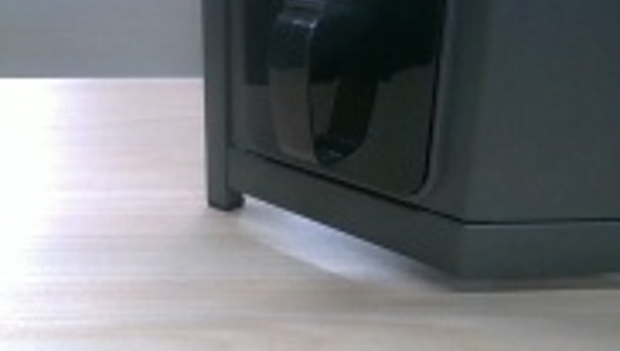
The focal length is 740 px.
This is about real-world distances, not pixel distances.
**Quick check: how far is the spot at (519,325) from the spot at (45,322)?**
5.7 inches

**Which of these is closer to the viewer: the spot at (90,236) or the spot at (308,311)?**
The spot at (308,311)

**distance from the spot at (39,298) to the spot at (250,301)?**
2.7 inches

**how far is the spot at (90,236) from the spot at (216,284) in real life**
2.5 inches

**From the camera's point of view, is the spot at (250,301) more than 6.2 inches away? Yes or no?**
Yes

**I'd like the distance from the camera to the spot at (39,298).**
9.3 inches

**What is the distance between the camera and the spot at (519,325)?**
9.3 inches

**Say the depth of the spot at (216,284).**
10.0 inches

